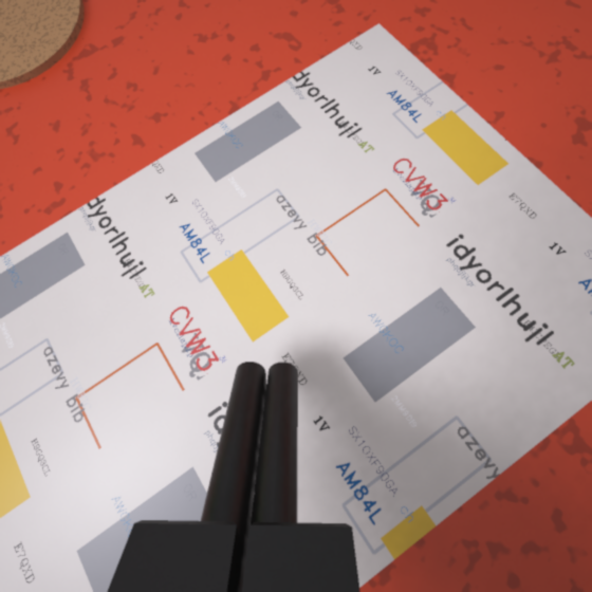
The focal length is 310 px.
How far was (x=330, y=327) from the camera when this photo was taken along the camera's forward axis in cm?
13.9

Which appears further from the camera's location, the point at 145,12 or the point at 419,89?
the point at 145,12

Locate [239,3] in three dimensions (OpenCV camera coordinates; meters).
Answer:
(-0.035, -0.180, 0.192)

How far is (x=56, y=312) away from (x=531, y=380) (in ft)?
0.703

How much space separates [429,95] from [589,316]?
0.431 ft

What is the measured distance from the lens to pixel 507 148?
6.11 inches

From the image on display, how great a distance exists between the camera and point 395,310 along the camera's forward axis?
0.457 ft

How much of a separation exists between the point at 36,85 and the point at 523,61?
27.8 cm

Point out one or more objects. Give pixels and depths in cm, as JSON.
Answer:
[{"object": "coaster", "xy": [36, 36], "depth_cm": 19.1}]

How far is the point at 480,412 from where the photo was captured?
12.7 cm

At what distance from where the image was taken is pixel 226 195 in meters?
0.159

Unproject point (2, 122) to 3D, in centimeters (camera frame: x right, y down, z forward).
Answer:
(-17.1, -10.1, 18.1)

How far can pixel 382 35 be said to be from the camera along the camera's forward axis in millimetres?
178

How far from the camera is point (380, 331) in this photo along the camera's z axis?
137mm

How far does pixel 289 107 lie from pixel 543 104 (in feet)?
0.431

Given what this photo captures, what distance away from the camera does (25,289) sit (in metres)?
0.154

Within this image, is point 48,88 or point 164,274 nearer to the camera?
point 164,274

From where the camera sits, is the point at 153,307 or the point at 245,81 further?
the point at 245,81
